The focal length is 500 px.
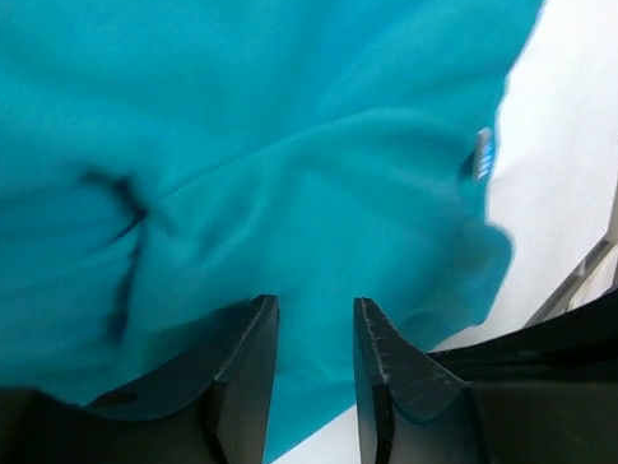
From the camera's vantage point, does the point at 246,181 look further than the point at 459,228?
No

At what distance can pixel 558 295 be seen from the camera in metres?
0.49

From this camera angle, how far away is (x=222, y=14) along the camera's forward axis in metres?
0.13

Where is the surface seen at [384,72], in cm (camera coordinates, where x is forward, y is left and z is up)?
(18.2, -2.7, 5.8)

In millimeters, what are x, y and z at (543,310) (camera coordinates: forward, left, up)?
(460, -222, -74)

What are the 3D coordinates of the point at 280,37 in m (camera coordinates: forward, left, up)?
(0.145, 0.008, 0.055)

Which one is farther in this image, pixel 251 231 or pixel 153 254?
pixel 251 231

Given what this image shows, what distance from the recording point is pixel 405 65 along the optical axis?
0.618 ft

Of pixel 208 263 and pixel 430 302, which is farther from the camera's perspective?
pixel 430 302

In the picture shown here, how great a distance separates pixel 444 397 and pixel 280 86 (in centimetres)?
10.7

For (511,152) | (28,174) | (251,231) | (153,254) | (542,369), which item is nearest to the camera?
(28,174)

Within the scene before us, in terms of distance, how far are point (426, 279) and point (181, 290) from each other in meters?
0.13

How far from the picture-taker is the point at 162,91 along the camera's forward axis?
12.2 cm

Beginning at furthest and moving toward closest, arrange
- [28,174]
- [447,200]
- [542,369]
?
[447,200]
[542,369]
[28,174]

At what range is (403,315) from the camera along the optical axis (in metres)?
0.23

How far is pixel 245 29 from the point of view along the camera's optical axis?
0.441 ft

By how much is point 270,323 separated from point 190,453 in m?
0.07

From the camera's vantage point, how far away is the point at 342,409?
0.22m

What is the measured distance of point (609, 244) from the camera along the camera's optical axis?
0.64 meters

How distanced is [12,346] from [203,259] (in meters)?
0.05

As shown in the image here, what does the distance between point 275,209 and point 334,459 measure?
14.5 cm

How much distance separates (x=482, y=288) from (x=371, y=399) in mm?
209

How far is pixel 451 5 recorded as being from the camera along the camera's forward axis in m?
0.20
